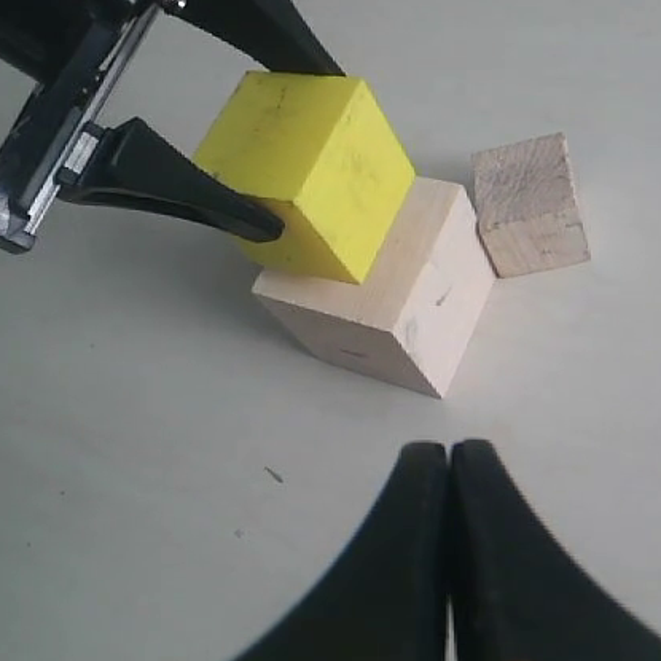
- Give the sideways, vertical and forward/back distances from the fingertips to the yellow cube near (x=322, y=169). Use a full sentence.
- The end effector reaches the yellow cube near (x=322, y=169) with its fingertips after moving 4 cm left, 1 cm up and 19 cm forward.
